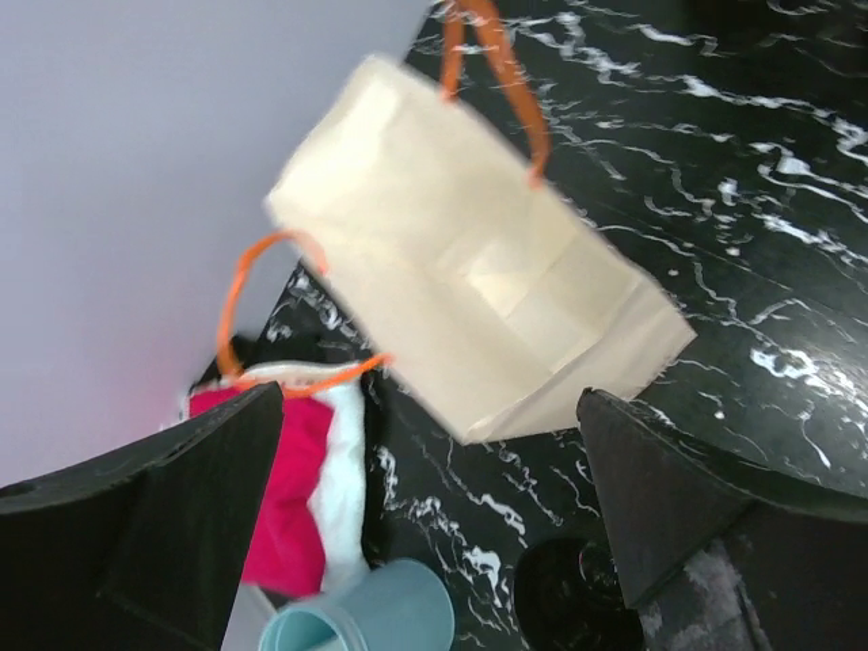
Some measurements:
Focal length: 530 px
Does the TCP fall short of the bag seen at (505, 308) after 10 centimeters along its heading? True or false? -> false
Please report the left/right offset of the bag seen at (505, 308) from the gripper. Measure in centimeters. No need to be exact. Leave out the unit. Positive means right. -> 3
